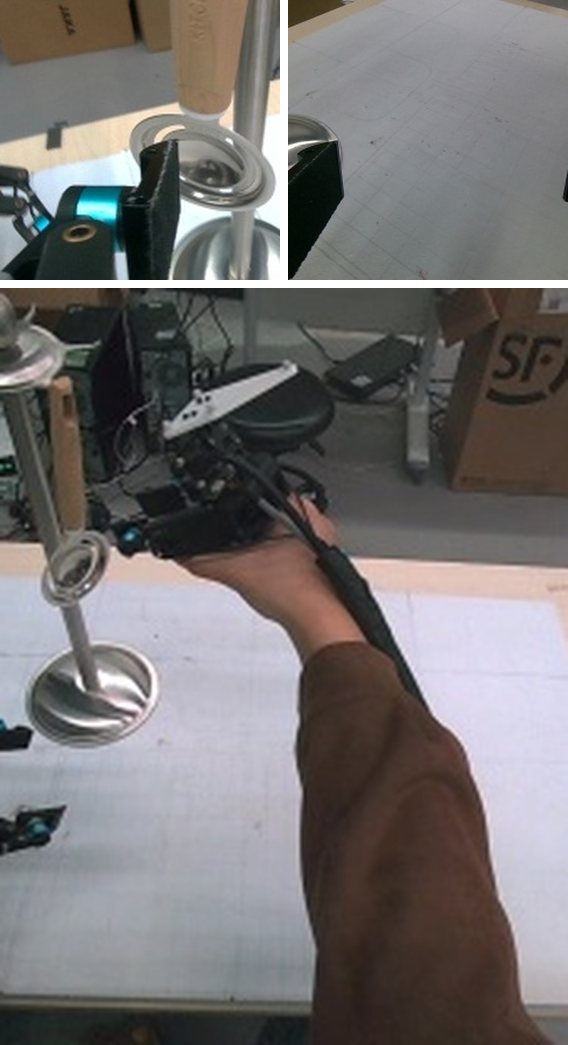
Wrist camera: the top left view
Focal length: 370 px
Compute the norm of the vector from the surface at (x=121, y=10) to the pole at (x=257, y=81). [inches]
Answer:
about 69.8 inches
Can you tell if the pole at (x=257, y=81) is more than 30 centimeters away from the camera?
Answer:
no
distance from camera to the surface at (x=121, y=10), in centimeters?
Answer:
about 183.5 centimeters
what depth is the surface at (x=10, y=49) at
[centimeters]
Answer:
about 190.1 centimeters
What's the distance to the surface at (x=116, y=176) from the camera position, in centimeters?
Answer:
about 47.9 centimeters
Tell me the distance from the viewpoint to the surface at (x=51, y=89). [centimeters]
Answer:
about 178.5 centimeters
